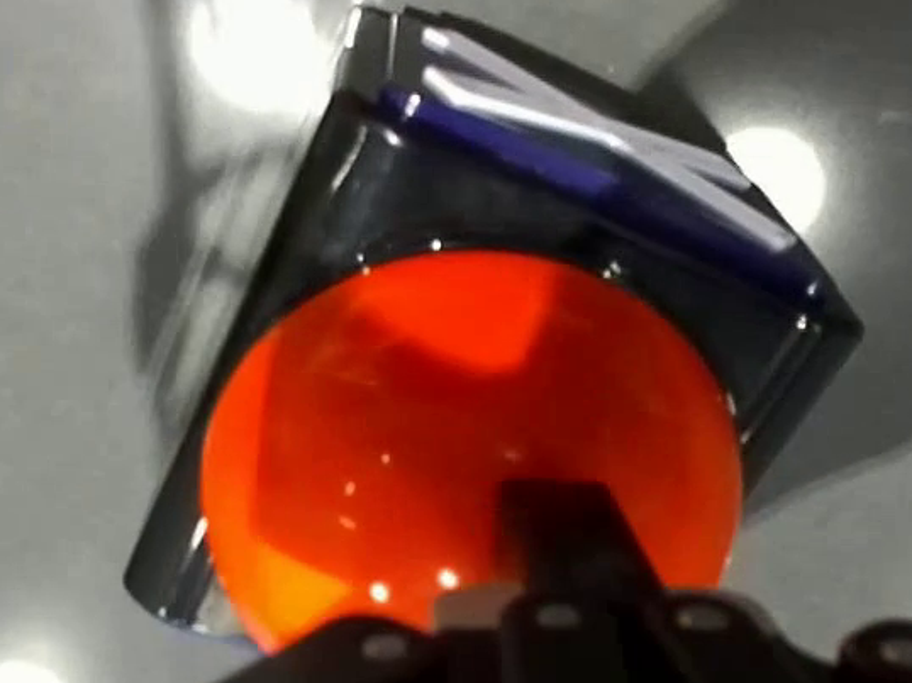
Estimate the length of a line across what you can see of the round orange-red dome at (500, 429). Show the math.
Real size ≈ 8.1 cm
Edges: (200, 474), (726, 396)
Apparent size = √((726 − 200)² + (474 − 396)²) = 532 px
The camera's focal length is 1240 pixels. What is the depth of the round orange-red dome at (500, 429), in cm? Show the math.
Depth = focal length × real size / apparent size = 1240 × 8.1 / 532 = 18.9 cm
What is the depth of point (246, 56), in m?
0.263
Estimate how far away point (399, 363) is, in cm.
17.6
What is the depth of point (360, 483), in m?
0.175
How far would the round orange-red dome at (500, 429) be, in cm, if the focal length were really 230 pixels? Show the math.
Depth = focal length × real size / apparent size = 230 × 8.1 / 532 = 3.5 cm
